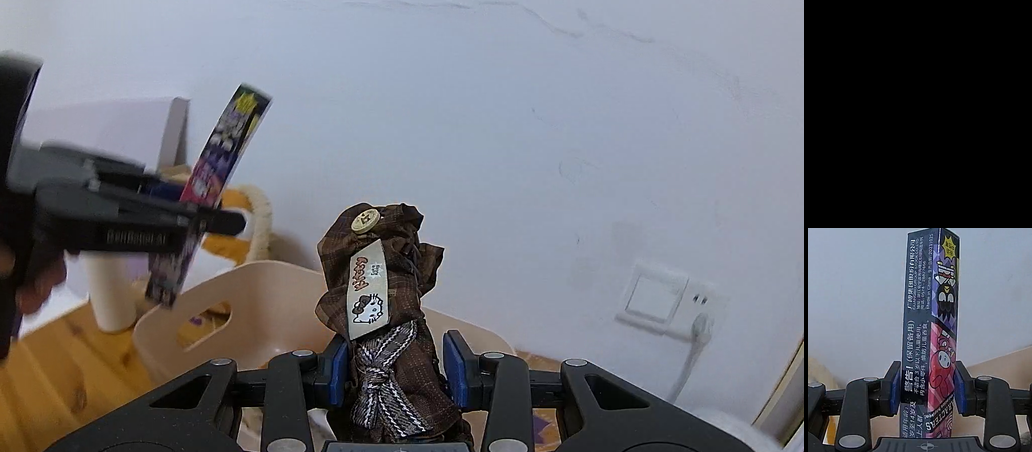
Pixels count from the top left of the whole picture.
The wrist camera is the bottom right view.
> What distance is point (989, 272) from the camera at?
481 mm.
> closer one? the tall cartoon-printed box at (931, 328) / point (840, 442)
Point (840, 442).
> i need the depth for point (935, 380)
122 mm.
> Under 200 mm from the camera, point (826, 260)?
Nope.
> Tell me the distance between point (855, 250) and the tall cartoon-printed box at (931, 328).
330 mm.
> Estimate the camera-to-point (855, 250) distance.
397 mm.
